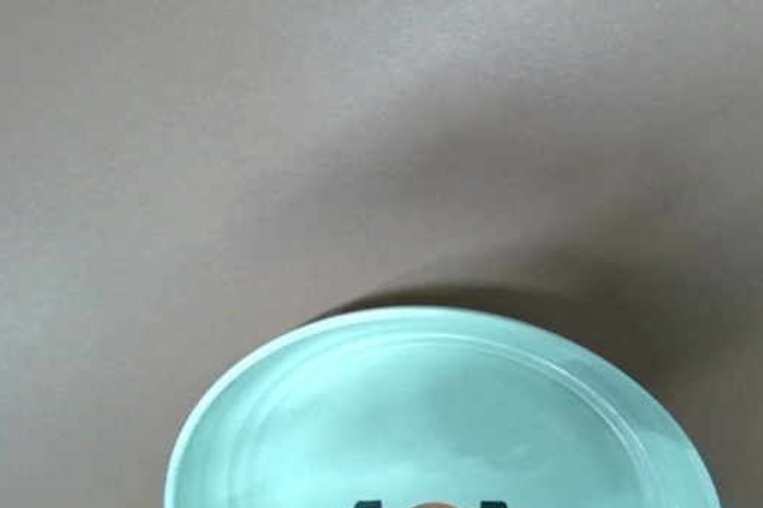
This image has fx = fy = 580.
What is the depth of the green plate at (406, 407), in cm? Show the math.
Real size ≈ 17.5 cm
Opposite edges: (177, 444), (707, 474)
Size in the image = √((707 - 177)² + (474 - 444)²) = 531 px
Depth = focal length · real size / size in the image = 580 · 17.5 / 531 = 19.1 cm
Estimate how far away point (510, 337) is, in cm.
17.7
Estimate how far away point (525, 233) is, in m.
0.185
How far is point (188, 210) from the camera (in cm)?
19.1
